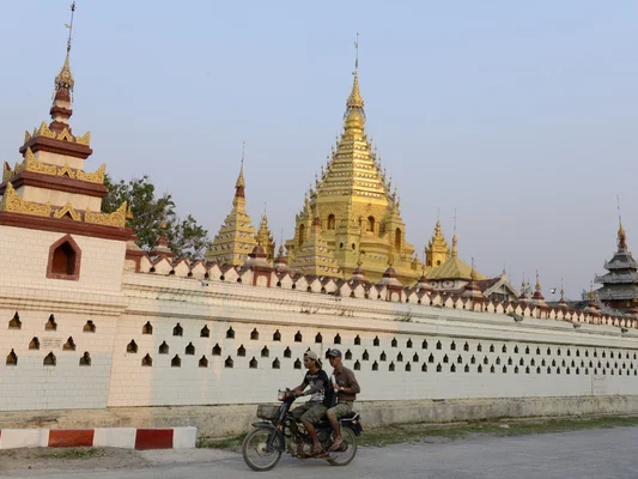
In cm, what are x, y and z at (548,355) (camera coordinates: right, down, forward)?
(775, 390, 2278)

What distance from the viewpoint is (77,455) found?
10666 mm

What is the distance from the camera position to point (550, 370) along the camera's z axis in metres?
22.7

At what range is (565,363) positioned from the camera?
2341cm

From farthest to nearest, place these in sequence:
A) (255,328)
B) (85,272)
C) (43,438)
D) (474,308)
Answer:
(474,308), (255,328), (85,272), (43,438)

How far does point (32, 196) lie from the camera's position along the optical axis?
42.9 ft

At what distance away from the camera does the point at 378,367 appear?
1767 cm

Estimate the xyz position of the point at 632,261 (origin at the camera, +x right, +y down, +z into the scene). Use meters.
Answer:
(18.75, 1.33, 40.36)

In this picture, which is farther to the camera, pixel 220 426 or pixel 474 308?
pixel 474 308

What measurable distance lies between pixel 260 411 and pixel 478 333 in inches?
440

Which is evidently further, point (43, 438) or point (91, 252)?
point (91, 252)

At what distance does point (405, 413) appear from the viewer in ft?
57.5

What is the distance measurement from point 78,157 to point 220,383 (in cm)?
571

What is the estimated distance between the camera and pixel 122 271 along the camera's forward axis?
13683mm

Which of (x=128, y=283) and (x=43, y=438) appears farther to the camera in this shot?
(x=128, y=283)

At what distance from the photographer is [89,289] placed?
13043mm

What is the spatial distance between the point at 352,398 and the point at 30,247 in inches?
259

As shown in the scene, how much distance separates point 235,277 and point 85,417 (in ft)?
15.2

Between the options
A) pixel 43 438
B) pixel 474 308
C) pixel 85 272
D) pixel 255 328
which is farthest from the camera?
pixel 474 308

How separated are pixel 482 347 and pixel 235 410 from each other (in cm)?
896

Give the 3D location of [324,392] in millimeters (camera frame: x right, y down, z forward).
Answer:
(97, 2471, 10937)

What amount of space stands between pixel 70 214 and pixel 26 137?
2.47 m

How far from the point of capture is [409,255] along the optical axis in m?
38.8
